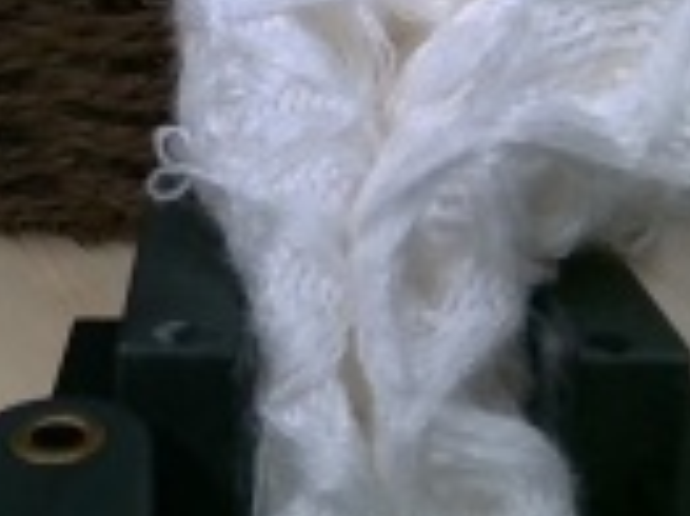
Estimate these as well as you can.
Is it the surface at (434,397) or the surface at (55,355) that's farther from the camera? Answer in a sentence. The surface at (55,355) is deeper.
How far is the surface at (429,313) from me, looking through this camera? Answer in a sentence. The camera is 8.1 centimeters from the surface at (429,313).
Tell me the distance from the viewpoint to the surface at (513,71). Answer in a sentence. It's 8.2 centimeters away.
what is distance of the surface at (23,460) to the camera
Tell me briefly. Looks like 6.7 centimeters.
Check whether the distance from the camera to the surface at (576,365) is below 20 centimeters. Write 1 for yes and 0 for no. 1
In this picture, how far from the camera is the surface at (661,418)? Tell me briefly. Maybe 7.8 centimeters.
